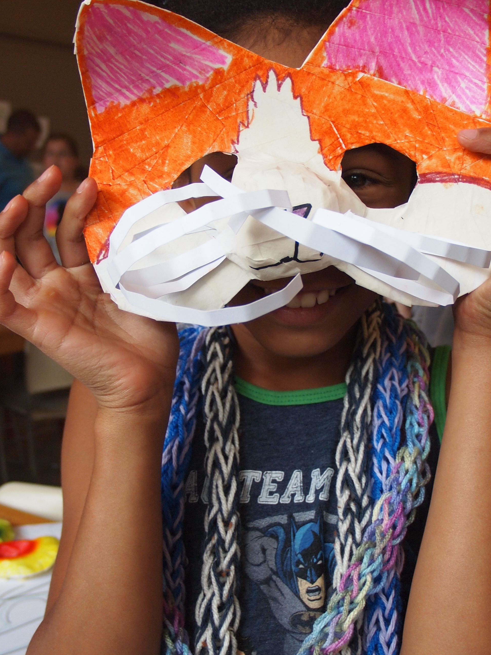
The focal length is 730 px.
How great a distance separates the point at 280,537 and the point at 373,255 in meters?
0.30

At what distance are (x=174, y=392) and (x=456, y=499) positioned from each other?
307mm

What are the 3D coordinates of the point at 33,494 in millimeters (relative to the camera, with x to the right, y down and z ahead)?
(-381, 301, 1324)

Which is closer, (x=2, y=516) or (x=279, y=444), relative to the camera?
(x=279, y=444)

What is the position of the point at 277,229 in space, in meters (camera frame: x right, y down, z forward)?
(0.02, -0.07, 0.56)

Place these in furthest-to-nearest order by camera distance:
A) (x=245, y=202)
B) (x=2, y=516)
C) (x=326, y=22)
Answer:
1. (x=2, y=516)
2. (x=326, y=22)
3. (x=245, y=202)

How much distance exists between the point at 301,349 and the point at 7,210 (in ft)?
0.95

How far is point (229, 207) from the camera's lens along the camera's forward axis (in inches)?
22.8

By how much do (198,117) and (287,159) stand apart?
0.09 m

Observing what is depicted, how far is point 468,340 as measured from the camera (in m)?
0.65

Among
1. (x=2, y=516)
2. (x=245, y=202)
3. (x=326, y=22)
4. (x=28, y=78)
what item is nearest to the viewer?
(x=245, y=202)

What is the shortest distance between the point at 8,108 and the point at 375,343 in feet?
15.8

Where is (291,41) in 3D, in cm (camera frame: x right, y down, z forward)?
(4, -26, 68)

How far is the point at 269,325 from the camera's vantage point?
2.29 feet

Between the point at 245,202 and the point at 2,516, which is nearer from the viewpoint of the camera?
the point at 245,202

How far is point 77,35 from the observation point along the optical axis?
0.64m

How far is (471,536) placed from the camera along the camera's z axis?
24.1 inches

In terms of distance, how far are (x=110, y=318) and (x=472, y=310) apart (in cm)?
33

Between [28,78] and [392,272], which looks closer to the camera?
[392,272]

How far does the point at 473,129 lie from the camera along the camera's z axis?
62 cm

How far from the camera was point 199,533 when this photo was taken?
2.39ft

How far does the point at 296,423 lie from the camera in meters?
0.75

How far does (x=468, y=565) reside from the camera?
608 mm
